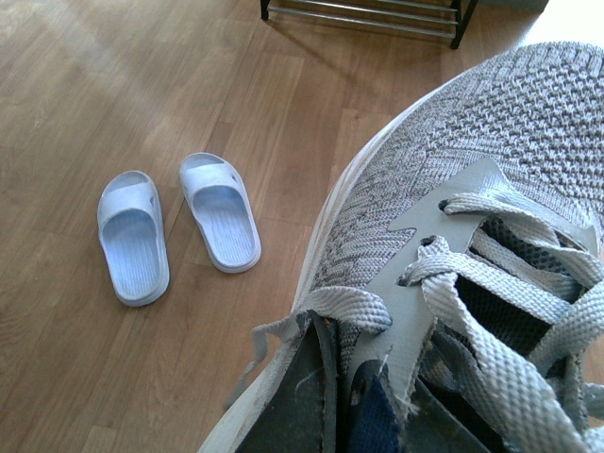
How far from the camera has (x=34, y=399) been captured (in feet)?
1.693

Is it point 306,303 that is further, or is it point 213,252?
point 213,252

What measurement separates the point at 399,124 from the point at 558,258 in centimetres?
7.0

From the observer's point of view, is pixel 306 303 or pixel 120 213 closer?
pixel 306 303

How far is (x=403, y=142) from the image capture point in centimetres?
12.8

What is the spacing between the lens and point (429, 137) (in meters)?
0.124

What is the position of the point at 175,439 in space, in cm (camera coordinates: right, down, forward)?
(-16.6, 27.2, 49.1)

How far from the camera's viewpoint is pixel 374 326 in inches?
2.98

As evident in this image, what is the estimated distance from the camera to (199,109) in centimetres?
79.0

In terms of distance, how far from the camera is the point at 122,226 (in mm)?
605

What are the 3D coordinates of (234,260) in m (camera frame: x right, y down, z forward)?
(-0.106, 0.044, 0.595)

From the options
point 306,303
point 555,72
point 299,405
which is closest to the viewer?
point 299,405

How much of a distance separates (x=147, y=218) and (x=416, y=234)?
59.5 centimetres

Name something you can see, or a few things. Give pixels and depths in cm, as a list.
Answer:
- pale slippers [220, 219]: 62.8 cm
- raised shoe [491, 171]: 10.8 cm

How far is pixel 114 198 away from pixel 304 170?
33.3cm

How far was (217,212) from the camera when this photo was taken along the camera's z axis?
0.634 m

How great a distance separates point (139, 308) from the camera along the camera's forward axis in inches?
22.63

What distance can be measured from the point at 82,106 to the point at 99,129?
0.087 meters
